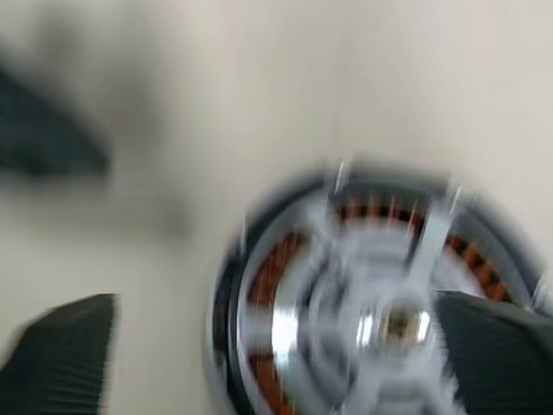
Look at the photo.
The photo places the spot at (178, 146) at a depth of 18 cm.
The estimated distance from the spot at (257, 345) to the spot at (28, 158) is 7 cm.
Measured from the camera, the spot at (257, 345) is 13 cm away.
